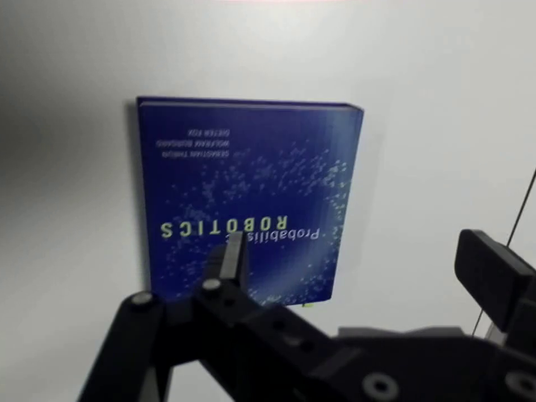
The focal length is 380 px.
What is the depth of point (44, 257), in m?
0.378
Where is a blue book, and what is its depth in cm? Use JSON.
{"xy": [249, 159], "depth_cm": 35.8}
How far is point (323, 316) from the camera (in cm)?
53.0
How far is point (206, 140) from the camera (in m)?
0.339
